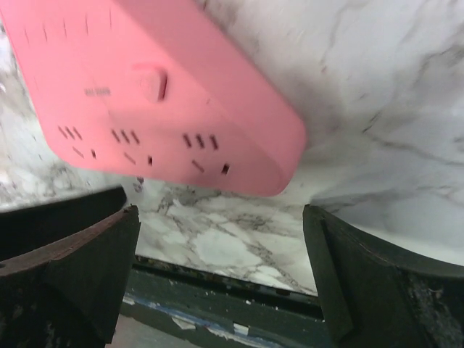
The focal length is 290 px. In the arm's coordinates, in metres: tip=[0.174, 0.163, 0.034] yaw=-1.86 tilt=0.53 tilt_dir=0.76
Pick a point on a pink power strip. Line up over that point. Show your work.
Pink power strip: at (142, 90)
Spot straight below the gripper: (242, 188)
Gap right in the picture ≈ -0.019 m
Gap up in the picture ≈ 0.068 m
Picture right, in the arm's axes = (cos(yaw), sin(yaw)) = (cos(-1.86), sin(-1.86)) = (-0.285, -0.958)
Picture up, in the arm's axes = (-sin(yaw), cos(yaw)) = (0.958, -0.285)
Move = gap right × picture right + gap up × picture up = -0.019 × (-0.285, -0.958) + 0.068 × (0.958, -0.285) = (0.071, -0.001) m
Target = tip + move = (0.174, 0.163) + (0.071, -0.001) = (0.245, 0.162) m
Distance to move = √(0.071² + (-0.001)²) = 0.071 m
Lined up before the move (within 0.02 m)? 0.071 ≥ 0.02, so no
